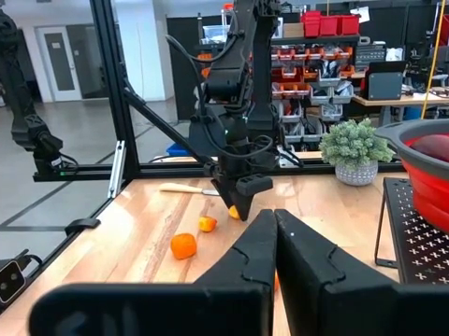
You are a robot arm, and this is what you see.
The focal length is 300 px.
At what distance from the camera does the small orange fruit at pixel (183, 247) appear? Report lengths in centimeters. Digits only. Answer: 48.0
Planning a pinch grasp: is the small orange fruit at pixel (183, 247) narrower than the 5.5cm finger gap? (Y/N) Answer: Y
